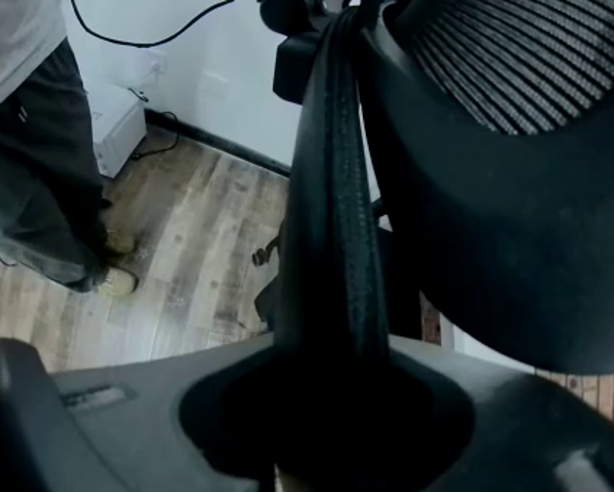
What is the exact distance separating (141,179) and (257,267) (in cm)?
74.0

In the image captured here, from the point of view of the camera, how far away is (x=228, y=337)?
0.953 m

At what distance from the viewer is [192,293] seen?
937 millimetres

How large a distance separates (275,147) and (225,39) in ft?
1.922

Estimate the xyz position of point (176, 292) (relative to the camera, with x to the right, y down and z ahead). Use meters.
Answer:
(-0.571, 0.212, 0.908)

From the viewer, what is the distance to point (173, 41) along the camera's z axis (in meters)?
0.603

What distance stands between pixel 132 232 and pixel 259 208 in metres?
0.638

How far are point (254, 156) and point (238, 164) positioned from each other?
10.9cm

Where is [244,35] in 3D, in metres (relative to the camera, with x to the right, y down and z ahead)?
(-0.259, -0.770, 0.595)

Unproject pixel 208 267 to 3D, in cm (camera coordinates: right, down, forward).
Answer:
(-45.9, 10.7, 100.0)

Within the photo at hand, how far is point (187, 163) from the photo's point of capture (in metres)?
1.077

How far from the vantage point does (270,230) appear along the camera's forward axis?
1192 millimetres

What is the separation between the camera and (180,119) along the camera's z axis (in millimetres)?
982

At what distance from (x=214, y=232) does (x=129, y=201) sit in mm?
442

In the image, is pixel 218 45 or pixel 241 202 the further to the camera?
pixel 241 202

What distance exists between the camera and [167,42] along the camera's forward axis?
606 mm

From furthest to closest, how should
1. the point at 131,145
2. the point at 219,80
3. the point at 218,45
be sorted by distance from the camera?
the point at 131,145 > the point at 219,80 > the point at 218,45

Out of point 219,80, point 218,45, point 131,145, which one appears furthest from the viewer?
point 131,145

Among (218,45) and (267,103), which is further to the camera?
(267,103)

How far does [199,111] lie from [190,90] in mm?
117

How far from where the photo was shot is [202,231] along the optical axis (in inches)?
40.59

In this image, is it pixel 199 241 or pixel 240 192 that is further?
pixel 240 192

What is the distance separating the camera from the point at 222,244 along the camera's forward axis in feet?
3.470
